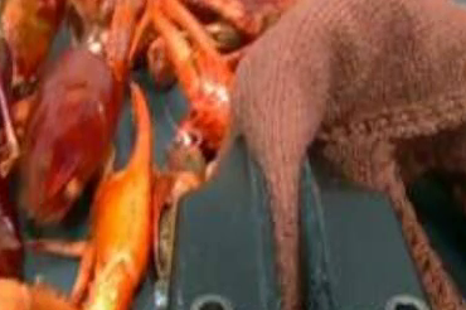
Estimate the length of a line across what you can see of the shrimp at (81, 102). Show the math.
True size ≈ 2.4 cm
Opposite edges: (37, 92), (119, 112)
Size in pixels = √((119 - 37)² + (112 - 92)²) = 84 px
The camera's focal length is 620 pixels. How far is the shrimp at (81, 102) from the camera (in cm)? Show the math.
Distance = focal length · true size / size in pixels = 620 · 2.4 / 84 = 17.7 cm
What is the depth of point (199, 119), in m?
0.191
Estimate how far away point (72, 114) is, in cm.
17.4
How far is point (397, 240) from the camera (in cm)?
9.6
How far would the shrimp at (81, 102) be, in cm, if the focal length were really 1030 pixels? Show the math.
Distance = focal length · true size / size in pixels = 1030 · 2.4 / 84 = 29.4 cm
